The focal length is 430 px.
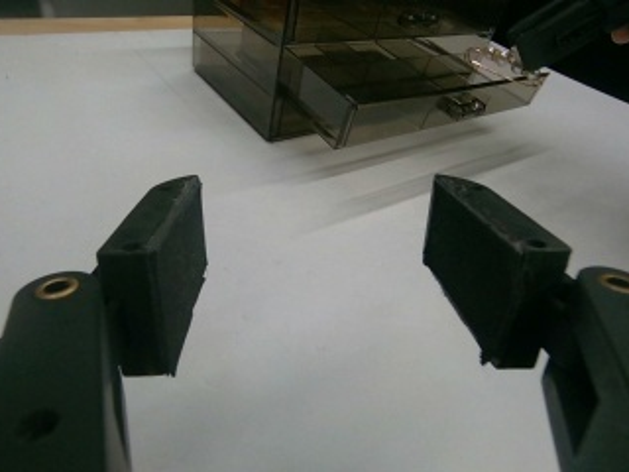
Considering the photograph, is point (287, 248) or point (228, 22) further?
point (228, 22)

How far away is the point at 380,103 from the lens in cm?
25.7

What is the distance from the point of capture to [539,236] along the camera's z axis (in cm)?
8.1

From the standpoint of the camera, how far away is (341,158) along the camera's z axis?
322 millimetres

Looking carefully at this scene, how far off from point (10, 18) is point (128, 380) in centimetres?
38.5

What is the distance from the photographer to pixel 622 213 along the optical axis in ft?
1.140

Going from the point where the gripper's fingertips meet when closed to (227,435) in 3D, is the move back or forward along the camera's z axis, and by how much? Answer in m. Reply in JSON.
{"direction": "forward", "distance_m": 0.048}

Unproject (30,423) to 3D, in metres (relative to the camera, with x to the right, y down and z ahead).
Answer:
(-0.034, 0.023, 0.050)

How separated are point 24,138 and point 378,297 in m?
0.237

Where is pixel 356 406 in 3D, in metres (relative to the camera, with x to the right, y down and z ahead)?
(0.017, 0.070, 0.177)

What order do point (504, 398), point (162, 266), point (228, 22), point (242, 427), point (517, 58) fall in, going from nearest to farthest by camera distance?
1. point (162, 266)
2. point (242, 427)
3. point (504, 398)
4. point (517, 58)
5. point (228, 22)

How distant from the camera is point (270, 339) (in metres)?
0.191

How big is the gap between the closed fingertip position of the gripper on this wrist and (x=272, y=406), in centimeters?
9.6

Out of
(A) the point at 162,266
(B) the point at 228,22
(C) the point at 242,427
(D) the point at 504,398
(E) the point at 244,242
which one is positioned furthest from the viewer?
(B) the point at 228,22

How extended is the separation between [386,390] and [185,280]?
122 mm

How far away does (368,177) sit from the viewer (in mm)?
310

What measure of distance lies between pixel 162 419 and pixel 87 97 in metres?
0.260

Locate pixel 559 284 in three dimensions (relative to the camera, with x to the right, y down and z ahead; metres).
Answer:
(0.045, 0.009, 0.079)

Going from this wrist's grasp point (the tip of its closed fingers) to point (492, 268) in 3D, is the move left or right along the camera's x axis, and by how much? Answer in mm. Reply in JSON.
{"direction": "right", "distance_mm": 35}

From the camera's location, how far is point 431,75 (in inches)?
15.12

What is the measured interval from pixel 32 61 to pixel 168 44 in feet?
0.422

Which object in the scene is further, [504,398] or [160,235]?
[504,398]

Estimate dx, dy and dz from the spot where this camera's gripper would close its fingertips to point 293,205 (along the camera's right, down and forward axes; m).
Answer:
(-0.013, -0.014, 0.159)

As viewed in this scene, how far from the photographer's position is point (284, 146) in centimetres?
31.8

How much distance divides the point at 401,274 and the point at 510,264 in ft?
0.535

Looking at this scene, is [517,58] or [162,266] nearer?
[162,266]

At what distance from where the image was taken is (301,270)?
0.746 ft
